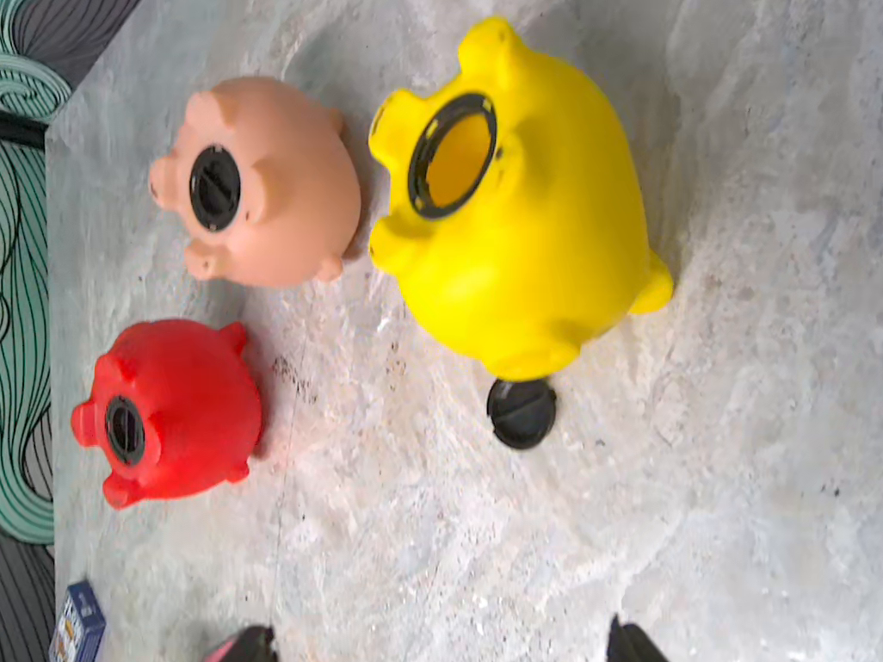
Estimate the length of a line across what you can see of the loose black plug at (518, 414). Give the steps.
Real size ≈ 3.5 cm
Edge pixels: (488, 416), (556, 413)
Size in the image = sqrt((556 - 488)^2 + (416 - 413)^2) = 68 px
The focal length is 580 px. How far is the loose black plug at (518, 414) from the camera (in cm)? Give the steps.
Distance = focal length * real size / size in the image = 580 * 3.5 / 68 = 29.9 cm
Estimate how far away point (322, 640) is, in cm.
36.6
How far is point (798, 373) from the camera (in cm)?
22.1
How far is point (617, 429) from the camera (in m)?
0.266
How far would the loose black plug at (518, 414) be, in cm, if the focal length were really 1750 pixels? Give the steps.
Distance = focal length * real size / size in the image = 1750 * 3.5 / 68 = 90.1 cm
